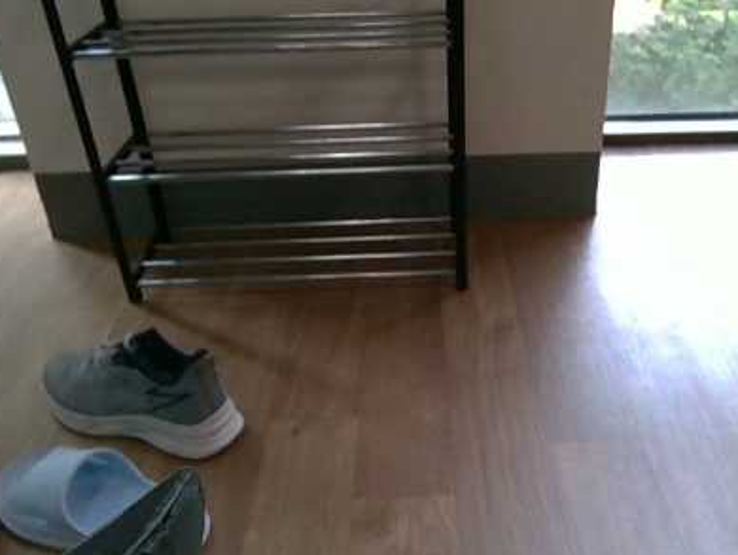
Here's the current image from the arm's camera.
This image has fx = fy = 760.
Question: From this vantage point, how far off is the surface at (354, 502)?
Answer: 31 inches

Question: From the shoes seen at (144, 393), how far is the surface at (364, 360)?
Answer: 11 inches

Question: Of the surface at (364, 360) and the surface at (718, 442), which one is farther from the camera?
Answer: The surface at (364, 360)

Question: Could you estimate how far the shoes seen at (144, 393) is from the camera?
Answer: 34 inches

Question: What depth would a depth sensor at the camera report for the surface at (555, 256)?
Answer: 48 inches

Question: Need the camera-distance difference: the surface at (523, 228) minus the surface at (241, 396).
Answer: 14 inches

